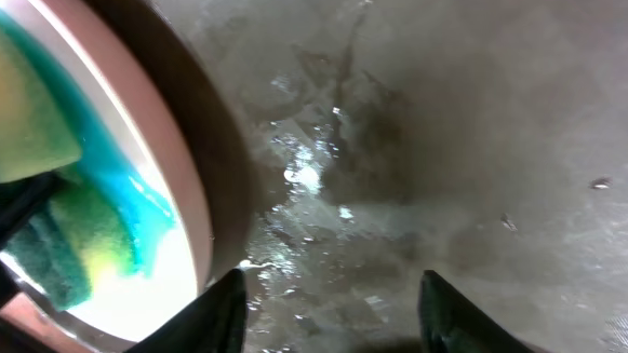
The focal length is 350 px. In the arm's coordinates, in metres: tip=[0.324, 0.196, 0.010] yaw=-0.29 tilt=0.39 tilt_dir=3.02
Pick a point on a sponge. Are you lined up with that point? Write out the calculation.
Sponge: at (35, 146)
Spot straight below the gripper: (355, 241)
Error right in the image ≈ -0.112 m
Error up in the image ≈ 0.022 m
Image right, in the arm's axes = (cos(yaw), sin(yaw)) = (cos(-0.29), sin(-0.29)) = (0.958, -0.286)
Image up, in the arm's axes = (-sin(yaw), cos(yaw)) = (0.286, 0.958)
Move = error right × image right + error up × image up = -0.112 × (0.958, -0.286) + 0.022 × (0.286, 0.958) = (-0.101, 0.053) m
Goal = tip + move = (0.324, 0.196) + (-0.101, 0.053) = (0.223, 0.249) m
Distance to move = √((-0.101)² + 0.053²) = 0.114 m
Lined up (within 0.02 m)? 0.114 ≥ 0.02, so no
